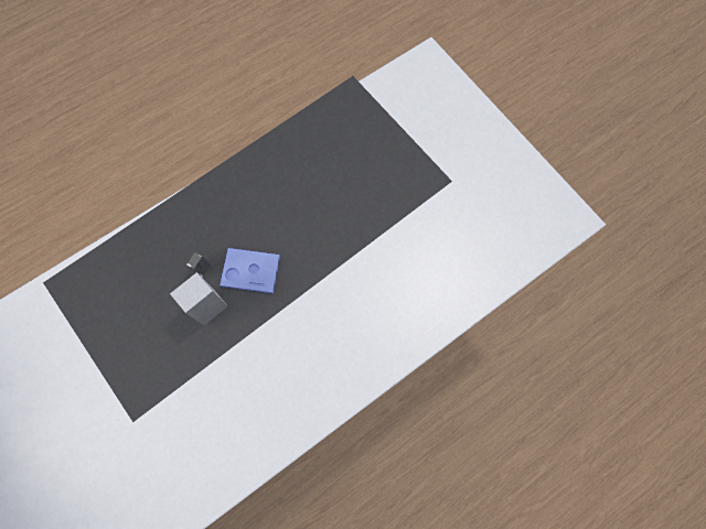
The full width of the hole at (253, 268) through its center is 2.0 cm.
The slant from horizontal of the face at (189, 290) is 0°.
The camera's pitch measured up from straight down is 17°.
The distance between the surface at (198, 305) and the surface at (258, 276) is 13.6 cm.
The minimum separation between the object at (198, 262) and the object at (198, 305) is 3.1 cm.
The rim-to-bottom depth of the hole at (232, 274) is 0.8 cm.
